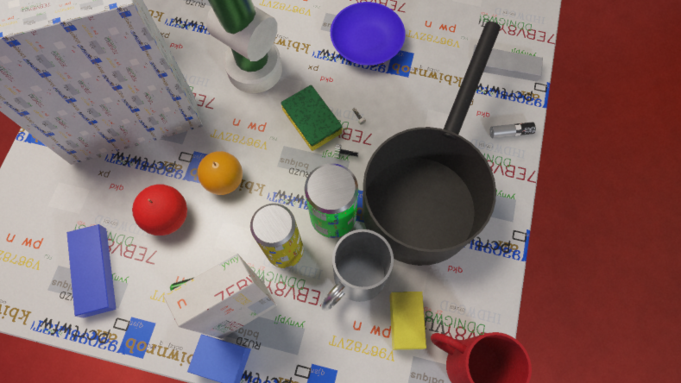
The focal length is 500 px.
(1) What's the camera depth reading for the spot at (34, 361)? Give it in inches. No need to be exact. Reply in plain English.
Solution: Measured from the camera, the spot at (34, 361) is 58 inches away.
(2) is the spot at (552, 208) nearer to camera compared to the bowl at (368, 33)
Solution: no
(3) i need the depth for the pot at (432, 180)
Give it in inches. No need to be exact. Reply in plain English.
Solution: From the viewpoint of this photo, the pot at (432, 180) is 29 inches away.
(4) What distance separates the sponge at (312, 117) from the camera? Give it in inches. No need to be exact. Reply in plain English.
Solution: The camera is separated from the sponge at (312, 117) by 30 inches.
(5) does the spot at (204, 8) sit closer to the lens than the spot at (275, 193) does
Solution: no
